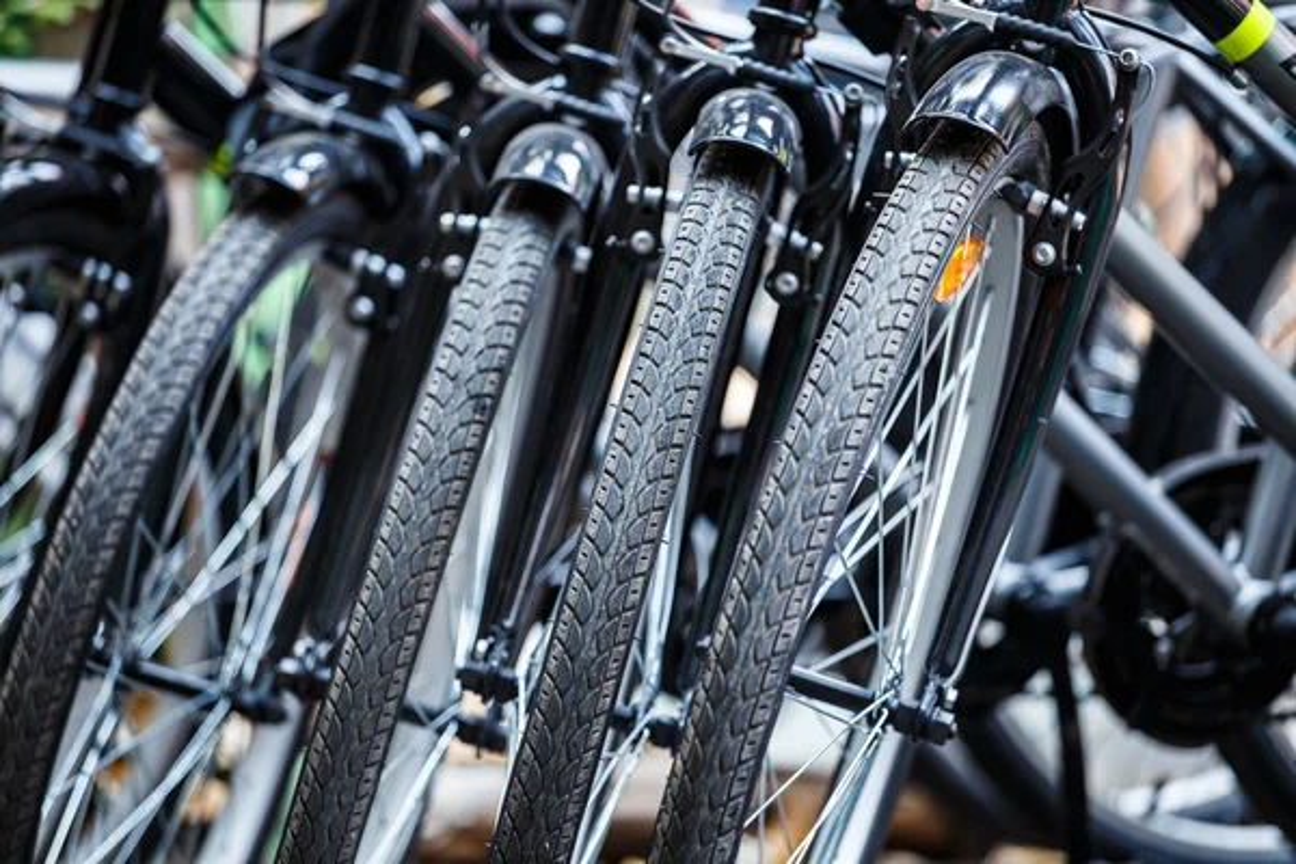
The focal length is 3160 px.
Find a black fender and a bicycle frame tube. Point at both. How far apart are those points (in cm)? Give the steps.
Black fender: pixel (1001, 100), depth ≈ 162.2 cm
Bicycle frame tube: pixel (1024, 411), depth ≈ 176.4 cm
Gap in the image plane ≈ 16.2 cm
Depth gap = 176.4 − 162.2 = 14.2 cm
Straight-line distance = √(gap in the image plane² + depth gap²) = √(16.2² + 14.2²) = 21.5 cm
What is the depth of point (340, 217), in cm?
206.7
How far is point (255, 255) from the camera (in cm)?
195.2
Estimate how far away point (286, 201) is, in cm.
199.8
